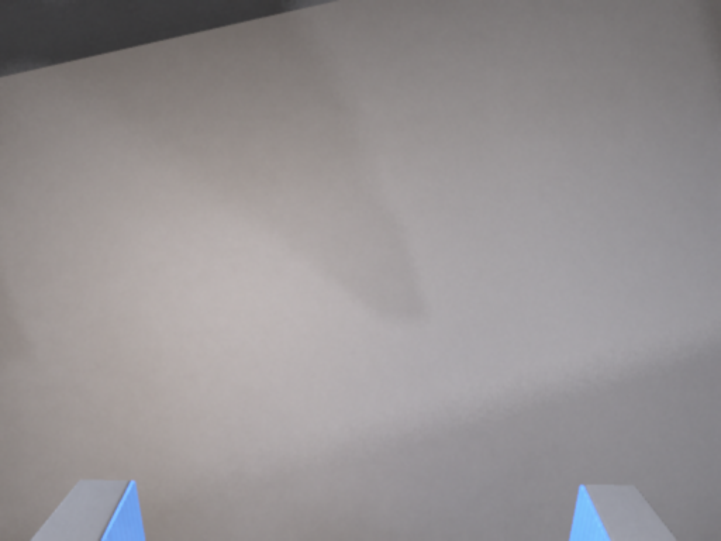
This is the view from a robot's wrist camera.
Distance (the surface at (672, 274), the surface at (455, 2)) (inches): 3
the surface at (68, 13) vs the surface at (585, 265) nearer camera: surface at (68, 13)
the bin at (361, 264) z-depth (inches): 6
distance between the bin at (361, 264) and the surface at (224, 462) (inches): 2
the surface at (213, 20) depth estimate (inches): 5
